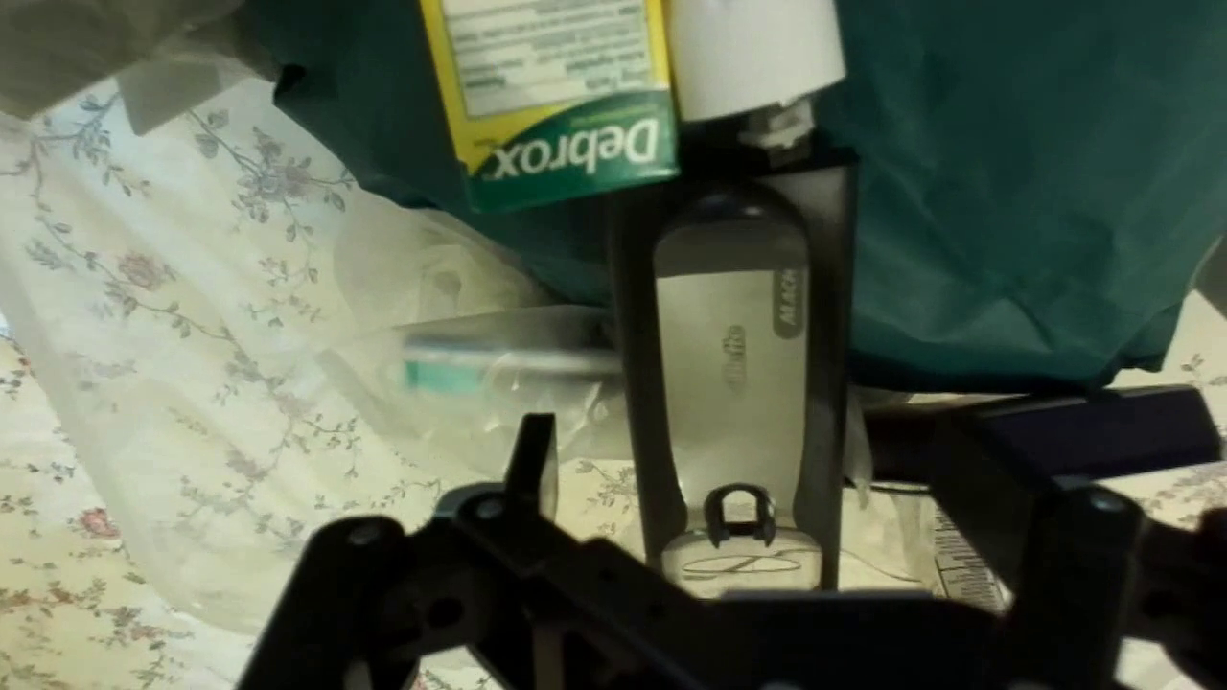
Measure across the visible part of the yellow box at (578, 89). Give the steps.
True size ≈ 4.4 cm
Edge pixels: (444, 108), (672, 77)
Size in pixels = √((672 - 444)² + (108 - 77)²) = 230 px
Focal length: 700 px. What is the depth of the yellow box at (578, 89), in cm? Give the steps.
Distance from the camera = focal length · true size / size in pixels = 700 · 4.4 / 230 = 13.4 cm
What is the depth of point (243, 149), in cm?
38.8
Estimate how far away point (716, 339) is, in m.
0.170
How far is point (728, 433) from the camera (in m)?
0.183
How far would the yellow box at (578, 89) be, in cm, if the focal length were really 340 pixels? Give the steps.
Distance from the camera = focal length · true size / size in pixels = 340 · 4.4 / 230 = 6.5 cm
